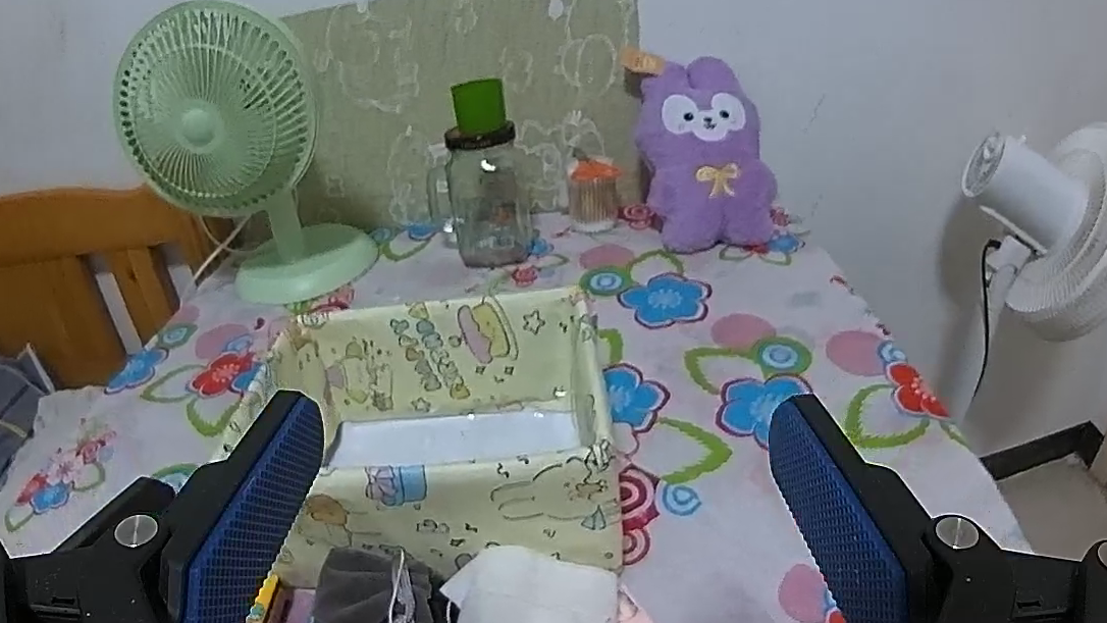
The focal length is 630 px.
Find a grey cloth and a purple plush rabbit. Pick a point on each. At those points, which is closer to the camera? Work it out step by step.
Grey cloth: at (358, 598), depth ≈ 23.4 cm
Purple plush rabbit: at (707, 159), depth ≈ 62.2 cm
Compare the depths: 23.4 < 62.2
Closer to the camera: grey cloth
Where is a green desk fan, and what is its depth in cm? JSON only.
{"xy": [223, 154], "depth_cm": 51.9}
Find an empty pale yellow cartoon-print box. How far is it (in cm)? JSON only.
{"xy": [447, 506], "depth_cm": 26.0}
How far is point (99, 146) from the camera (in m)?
0.741
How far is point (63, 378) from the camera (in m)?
0.873
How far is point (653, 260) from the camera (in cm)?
62.5
